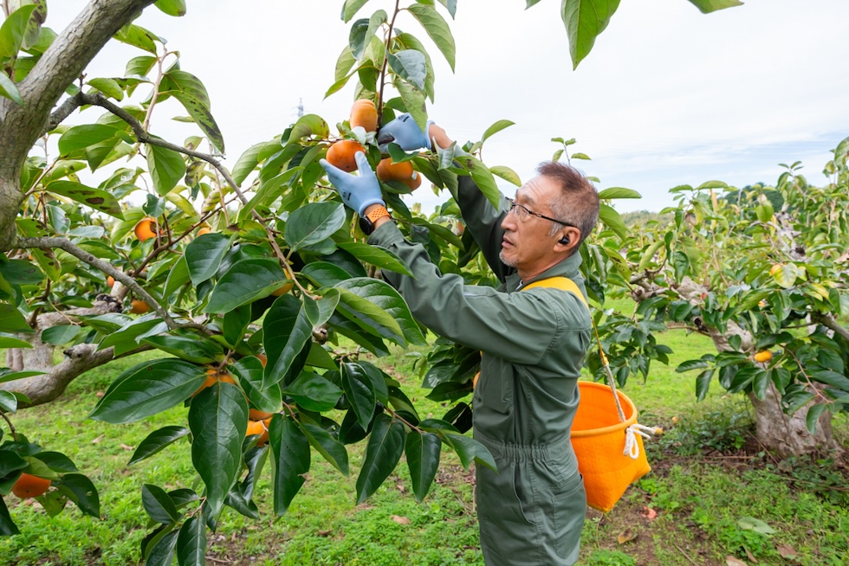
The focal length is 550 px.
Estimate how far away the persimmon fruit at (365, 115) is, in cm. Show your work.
Endpoints: (366, 99), (366, 132)
Physical size ≈ 8.8 cm
Apparent size = 132 - 99 = 33 px
Depth = focal length × physical size / apparent size = 550 × 8.8 / 33 = 146.7 cm
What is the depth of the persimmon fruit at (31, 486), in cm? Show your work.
Endpoints: (13, 486), (50, 485)
Physical size ≈ 10.2 cm
Apparent size = √((50 - 13)² + (486 - 485)²) = 37 px
Depth = focal length × physical size / apparent size = 550 × 10.2 / 37 = 151.6 cm
